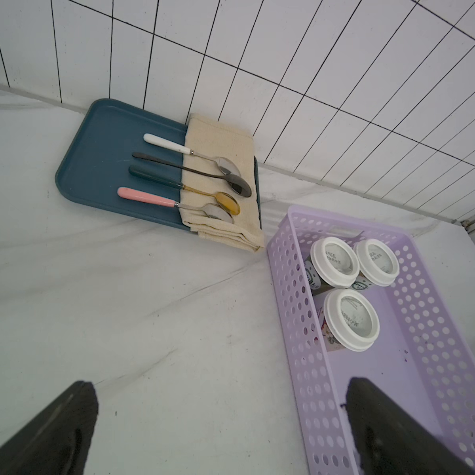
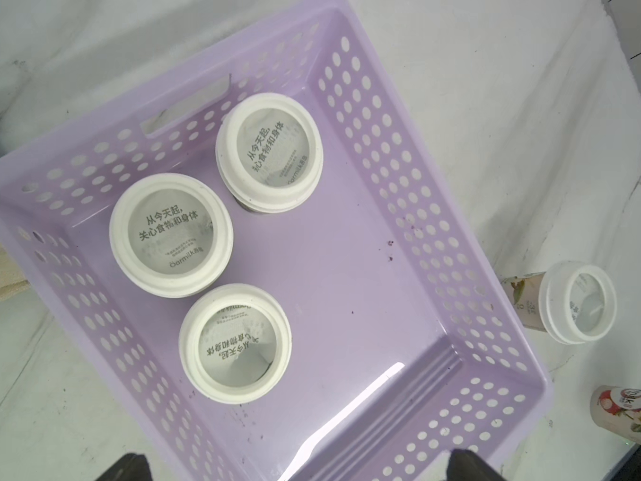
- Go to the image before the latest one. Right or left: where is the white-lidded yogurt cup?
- Right
